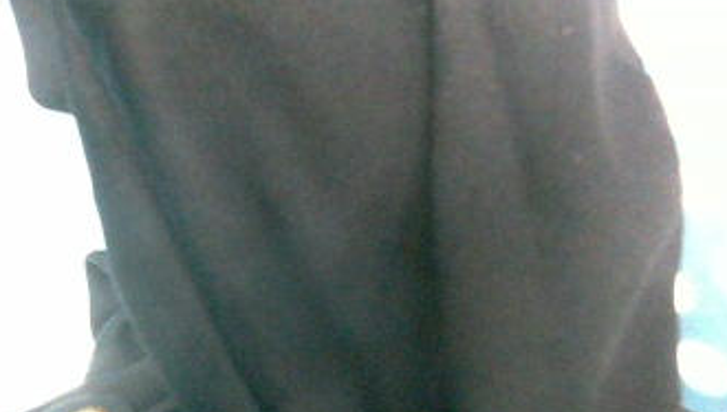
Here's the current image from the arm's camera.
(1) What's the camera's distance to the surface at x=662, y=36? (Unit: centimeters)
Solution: 16.6 centimeters
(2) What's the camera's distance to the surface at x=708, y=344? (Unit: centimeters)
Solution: 12.9 centimeters
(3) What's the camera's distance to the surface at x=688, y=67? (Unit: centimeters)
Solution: 16.4 centimeters
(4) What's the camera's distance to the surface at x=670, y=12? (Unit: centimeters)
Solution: 17.0 centimeters
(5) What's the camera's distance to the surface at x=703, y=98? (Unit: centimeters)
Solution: 16.2 centimeters
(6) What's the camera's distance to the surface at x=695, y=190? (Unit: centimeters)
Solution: 15.1 centimeters
